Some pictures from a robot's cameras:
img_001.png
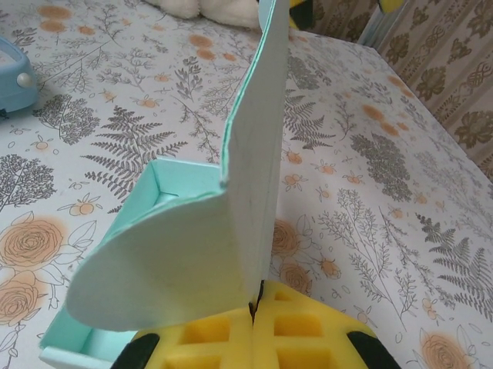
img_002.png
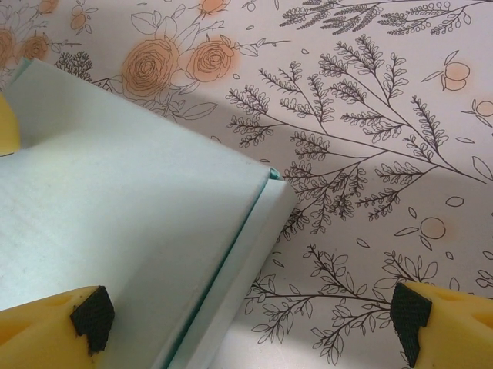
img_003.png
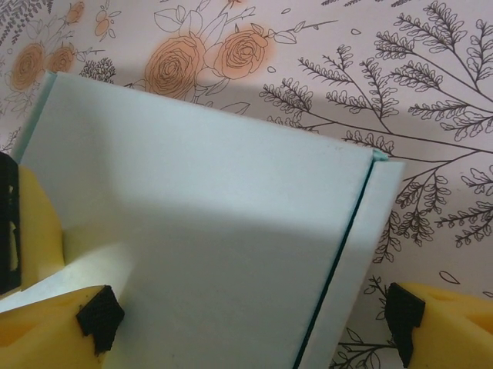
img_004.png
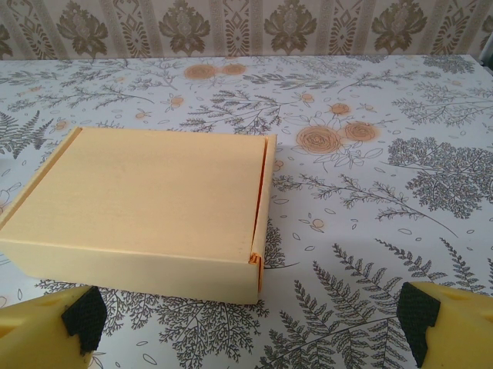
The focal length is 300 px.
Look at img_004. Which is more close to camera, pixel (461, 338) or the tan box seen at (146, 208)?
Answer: pixel (461, 338)
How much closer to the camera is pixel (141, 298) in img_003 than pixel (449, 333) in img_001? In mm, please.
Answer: 170
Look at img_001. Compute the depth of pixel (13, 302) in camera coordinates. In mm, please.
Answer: 188
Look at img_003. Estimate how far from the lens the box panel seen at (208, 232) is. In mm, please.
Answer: 94
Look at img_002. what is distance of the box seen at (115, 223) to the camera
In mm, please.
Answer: 109
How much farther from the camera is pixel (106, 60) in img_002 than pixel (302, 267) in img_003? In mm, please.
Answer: 110
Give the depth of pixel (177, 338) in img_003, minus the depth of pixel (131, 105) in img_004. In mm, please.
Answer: -230
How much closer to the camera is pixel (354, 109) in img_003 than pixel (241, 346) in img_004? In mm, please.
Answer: 43
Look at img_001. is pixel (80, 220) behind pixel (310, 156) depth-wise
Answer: no
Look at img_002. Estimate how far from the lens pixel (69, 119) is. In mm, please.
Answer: 128
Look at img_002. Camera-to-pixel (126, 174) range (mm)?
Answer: 114
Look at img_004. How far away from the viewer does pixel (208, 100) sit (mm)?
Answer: 323
